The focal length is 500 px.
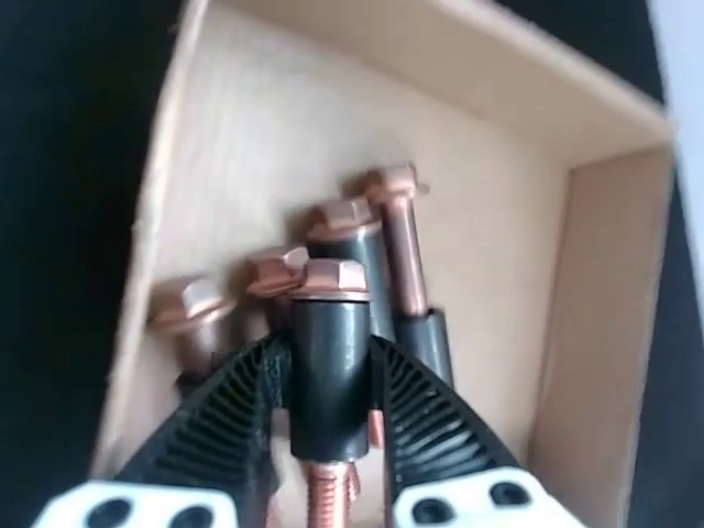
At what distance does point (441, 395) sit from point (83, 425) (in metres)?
0.103

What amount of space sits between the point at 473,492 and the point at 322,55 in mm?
148

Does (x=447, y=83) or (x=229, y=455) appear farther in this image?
(x=447, y=83)

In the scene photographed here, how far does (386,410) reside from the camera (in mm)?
100

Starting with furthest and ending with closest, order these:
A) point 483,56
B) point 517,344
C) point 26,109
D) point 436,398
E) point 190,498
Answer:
point 517,344, point 483,56, point 26,109, point 436,398, point 190,498

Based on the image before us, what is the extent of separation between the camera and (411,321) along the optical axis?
180 mm

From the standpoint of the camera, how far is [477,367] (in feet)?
0.720

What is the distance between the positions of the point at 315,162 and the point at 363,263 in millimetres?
40

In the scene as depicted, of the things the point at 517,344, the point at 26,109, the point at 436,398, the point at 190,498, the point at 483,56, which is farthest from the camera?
the point at 517,344

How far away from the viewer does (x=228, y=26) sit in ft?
0.520

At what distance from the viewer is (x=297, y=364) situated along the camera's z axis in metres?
0.125

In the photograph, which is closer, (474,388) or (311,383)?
(311,383)

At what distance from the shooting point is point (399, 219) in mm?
180

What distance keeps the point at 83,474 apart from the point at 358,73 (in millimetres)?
156

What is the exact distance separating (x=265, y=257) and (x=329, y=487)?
6.8 centimetres

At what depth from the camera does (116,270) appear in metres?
0.144

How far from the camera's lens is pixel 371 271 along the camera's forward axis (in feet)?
0.555

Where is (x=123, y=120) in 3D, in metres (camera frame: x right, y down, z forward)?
(-0.065, -0.040, 0.145)

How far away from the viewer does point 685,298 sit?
323 mm

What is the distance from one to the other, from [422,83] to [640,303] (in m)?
0.127

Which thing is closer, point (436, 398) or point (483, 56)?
point (436, 398)

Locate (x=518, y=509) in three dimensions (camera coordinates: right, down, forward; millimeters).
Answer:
(26, 39, 78)

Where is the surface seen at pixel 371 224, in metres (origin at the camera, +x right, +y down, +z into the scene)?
(0.008, -0.011, 0.169)
